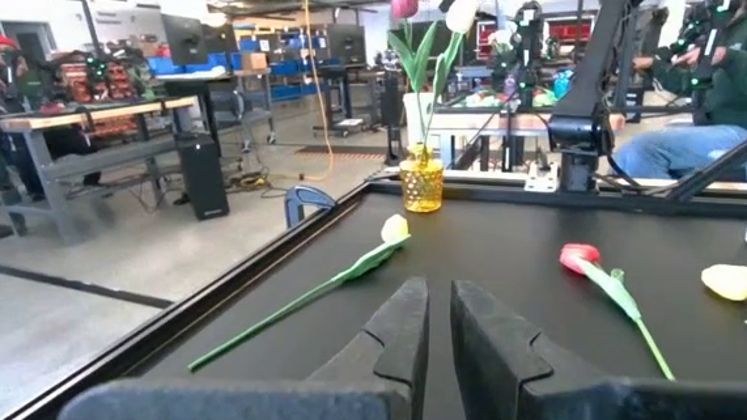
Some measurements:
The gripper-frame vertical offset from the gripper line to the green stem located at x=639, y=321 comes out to six inches down.
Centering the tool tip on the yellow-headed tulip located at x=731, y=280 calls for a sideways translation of twelve inches to the right.
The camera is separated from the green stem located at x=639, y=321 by fifteen inches.
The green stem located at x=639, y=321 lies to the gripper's right.
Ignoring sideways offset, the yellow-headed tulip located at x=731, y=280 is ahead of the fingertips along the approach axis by eleven inches.
